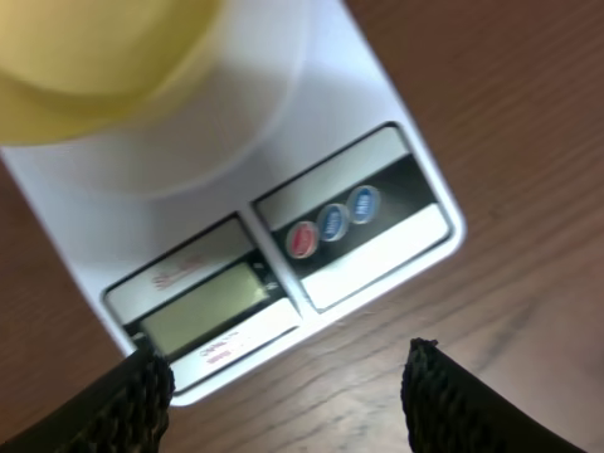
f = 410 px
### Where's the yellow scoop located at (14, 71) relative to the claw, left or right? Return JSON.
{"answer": "left"}

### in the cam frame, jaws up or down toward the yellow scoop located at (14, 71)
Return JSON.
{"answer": "up"}

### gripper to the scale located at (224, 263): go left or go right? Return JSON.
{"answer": "left"}

